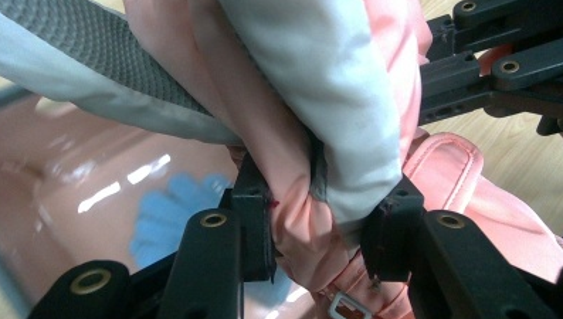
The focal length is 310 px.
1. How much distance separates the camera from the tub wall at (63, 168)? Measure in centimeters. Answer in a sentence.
In camera coordinates, the tub wall at (63, 168) has a depth of 24.5 centimeters.
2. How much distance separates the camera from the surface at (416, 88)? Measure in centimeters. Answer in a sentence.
In camera coordinates, the surface at (416, 88) has a depth of 7.7 centimeters.
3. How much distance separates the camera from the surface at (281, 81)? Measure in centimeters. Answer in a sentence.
In camera coordinates, the surface at (281, 81) has a depth of 6.3 centimeters.
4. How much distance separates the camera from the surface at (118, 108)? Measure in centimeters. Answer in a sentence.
In camera coordinates, the surface at (118, 108) has a depth of 8.4 centimeters.
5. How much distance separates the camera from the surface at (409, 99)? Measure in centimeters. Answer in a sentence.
In camera coordinates, the surface at (409, 99) has a depth of 7.7 centimeters.
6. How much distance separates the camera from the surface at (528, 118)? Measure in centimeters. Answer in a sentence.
In camera coordinates, the surface at (528, 118) has a depth of 41.3 centimeters.
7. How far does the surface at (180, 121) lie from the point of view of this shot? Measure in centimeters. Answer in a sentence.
From the look of it, the surface at (180, 121) is 9.0 centimeters from the camera.
